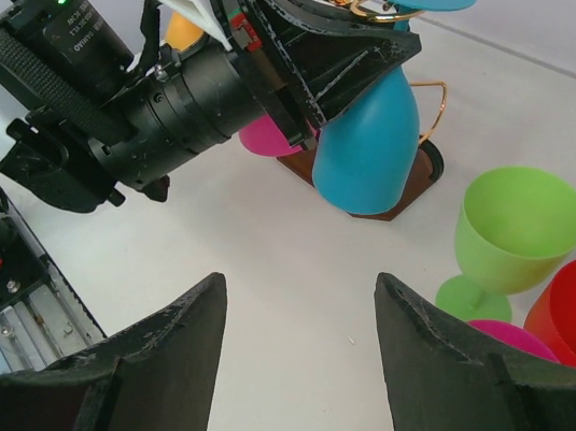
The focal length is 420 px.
The spot at 6,310 is less than 0.7 metres from camera, true? Format: JSON
=> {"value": true}
the depth at the spot at 561,109? In meters, please. Format: JSON
=> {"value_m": 0.579}
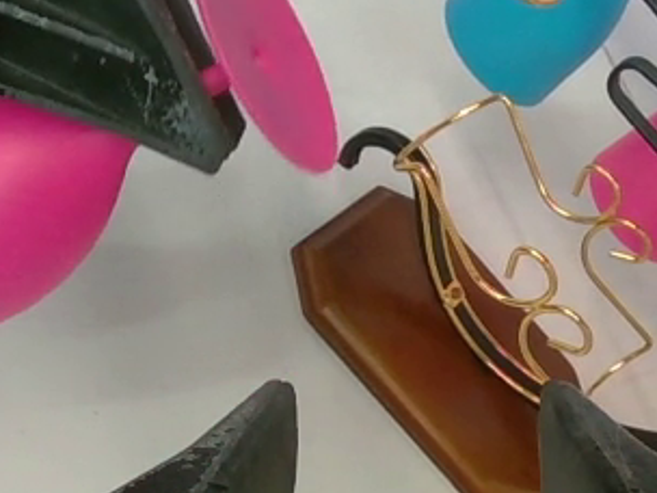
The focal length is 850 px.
The spot at 310,20 is less than 1.2 metres from camera, true? Format: JSON
=> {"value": true}
the depth at the spot at 184,48? In meters, please. Format: JSON
=> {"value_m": 0.247}
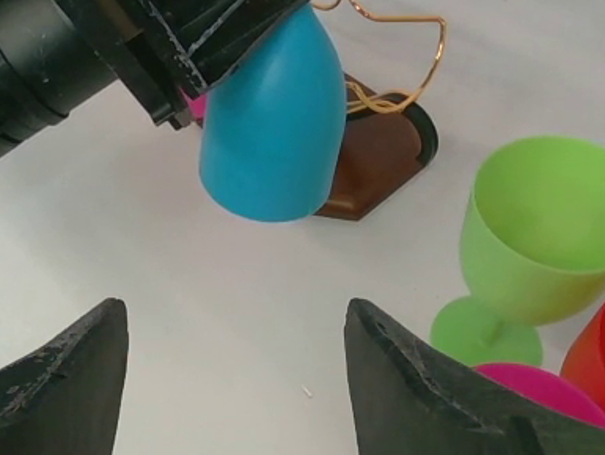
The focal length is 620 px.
The spot at 434,133 is less than 0.7 metres from camera, true? Format: JSON
=> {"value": true}
the depth at the spot at 124,273? In meters, please. Format: JSON
=> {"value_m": 0.477}
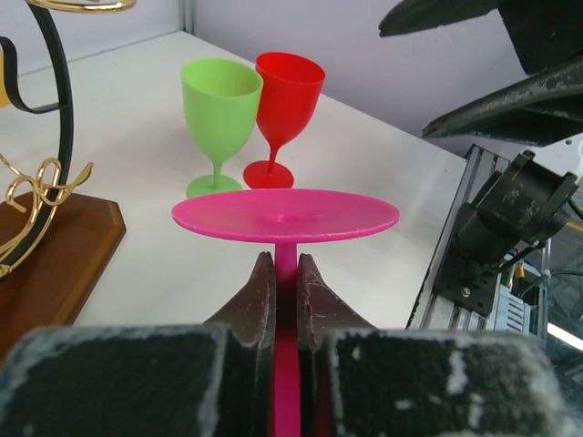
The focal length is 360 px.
The spot at 541,421 is less than 0.01 metres from camera, true? Format: JSON
=> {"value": false}
the depth at the spot at 414,51? In meters, please. Format: JSON
=> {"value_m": 0.663}
